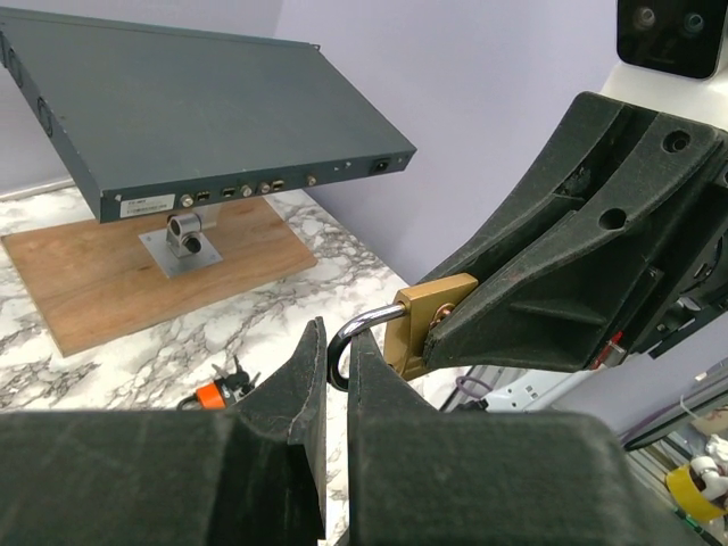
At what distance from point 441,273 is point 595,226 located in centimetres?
5.4

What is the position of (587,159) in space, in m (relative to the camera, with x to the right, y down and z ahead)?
(0.083, -0.045, 0.167)

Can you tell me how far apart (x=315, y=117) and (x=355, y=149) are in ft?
0.236

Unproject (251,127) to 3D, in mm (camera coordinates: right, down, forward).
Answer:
(-136, -178, 524)

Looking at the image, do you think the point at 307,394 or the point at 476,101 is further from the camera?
the point at 476,101

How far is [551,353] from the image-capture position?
177 millimetres

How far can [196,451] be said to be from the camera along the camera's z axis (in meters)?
0.032

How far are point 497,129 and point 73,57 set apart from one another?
612 mm

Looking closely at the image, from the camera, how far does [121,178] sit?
0.391 metres

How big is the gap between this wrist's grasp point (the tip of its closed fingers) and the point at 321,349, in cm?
3.3

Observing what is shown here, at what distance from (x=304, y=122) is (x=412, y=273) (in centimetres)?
47.9

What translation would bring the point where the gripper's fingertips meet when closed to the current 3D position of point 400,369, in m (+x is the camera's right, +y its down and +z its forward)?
(0.018, 0.012, 0.000)

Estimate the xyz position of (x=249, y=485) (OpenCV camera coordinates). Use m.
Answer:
(-0.011, 0.019, 0.042)

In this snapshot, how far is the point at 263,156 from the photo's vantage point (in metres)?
0.497

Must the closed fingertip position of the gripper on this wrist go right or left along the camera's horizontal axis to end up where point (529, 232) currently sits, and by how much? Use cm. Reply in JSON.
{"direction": "right", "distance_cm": 6.8}

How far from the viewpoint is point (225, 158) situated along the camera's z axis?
0.467 meters

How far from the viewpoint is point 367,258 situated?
948mm

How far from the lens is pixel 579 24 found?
0.640 meters

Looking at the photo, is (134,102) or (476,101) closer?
(134,102)

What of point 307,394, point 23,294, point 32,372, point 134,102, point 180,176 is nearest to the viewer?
point 307,394

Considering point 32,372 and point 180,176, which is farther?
point 32,372

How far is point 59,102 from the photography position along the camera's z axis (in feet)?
1.378

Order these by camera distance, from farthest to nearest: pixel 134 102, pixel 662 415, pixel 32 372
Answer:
pixel 662 415 > pixel 32 372 > pixel 134 102

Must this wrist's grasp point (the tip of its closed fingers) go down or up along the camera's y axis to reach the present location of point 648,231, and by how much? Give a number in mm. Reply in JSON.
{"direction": "up", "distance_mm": 36}

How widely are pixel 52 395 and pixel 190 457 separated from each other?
640 mm

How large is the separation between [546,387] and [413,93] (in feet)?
1.846

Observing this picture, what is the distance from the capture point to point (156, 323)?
653mm
